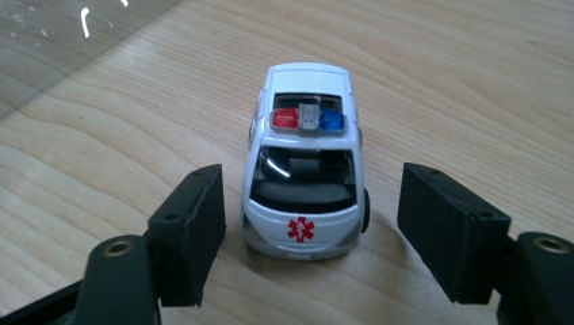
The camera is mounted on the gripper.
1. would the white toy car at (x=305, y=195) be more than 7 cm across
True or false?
false
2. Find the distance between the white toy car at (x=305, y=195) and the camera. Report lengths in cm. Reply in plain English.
The white toy car at (x=305, y=195) lies at roughly 8.0 cm from the camera.
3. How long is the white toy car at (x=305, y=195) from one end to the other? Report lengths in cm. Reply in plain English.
At full length, the white toy car at (x=305, y=195) measures close to 6.4 cm.
